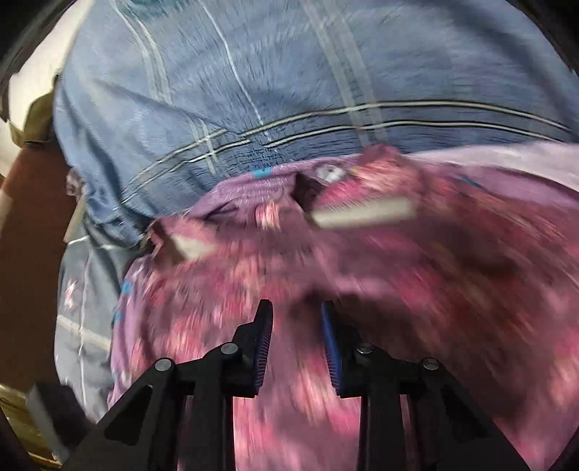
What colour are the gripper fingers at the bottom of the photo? The gripper fingers are black.
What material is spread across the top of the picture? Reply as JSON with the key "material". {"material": "blue denim"}
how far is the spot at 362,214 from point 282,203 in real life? About 2.2 inches apart.
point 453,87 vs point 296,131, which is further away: Point 296,131 is farther.
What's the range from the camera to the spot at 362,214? It's about 5.3 inches away.
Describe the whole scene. A black two-fingered gripper reaches towards a heap of crumpled fabric. A dark maroon and pink patterned cloth fills the middle and lower part of the view, with stitched blue denim lying behind it.
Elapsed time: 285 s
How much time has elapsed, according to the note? The elapsed time is 285 s.
